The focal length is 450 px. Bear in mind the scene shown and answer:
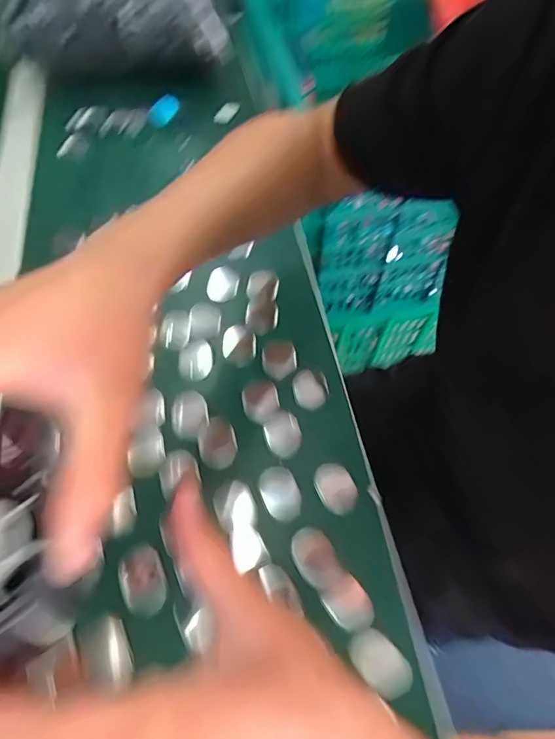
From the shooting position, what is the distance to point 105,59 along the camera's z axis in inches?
22.21

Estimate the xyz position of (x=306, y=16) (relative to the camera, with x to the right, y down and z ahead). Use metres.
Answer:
(0.056, -0.681, 0.861)

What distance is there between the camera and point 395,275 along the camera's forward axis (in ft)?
2.622

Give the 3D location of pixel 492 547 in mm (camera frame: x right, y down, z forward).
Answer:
(219, 181, 455)

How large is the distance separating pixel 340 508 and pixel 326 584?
0.056 metres

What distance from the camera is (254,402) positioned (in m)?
0.393

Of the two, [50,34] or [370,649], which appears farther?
[50,34]

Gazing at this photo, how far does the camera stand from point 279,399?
0.393 m

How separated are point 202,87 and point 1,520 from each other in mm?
622

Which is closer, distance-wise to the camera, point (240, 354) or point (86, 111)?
point (240, 354)

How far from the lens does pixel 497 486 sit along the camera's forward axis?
0.477m

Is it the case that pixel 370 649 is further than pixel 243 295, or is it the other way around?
pixel 243 295

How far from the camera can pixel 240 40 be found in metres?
0.719

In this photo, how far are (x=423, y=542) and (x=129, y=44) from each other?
2.274ft

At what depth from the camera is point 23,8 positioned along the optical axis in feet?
1.677

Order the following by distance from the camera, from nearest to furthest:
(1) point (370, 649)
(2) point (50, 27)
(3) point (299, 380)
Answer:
(1) point (370, 649) < (3) point (299, 380) < (2) point (50, 27)

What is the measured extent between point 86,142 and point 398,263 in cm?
50.2

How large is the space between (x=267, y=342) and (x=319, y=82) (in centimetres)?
79.7

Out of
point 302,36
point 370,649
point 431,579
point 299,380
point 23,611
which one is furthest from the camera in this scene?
point 302,36

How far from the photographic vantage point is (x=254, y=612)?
16.9 centimetres

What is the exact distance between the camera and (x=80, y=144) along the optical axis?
56.5 cm

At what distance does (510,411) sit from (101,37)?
0.662 metres

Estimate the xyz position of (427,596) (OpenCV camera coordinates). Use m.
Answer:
(0.149, 0.225, 0.443)
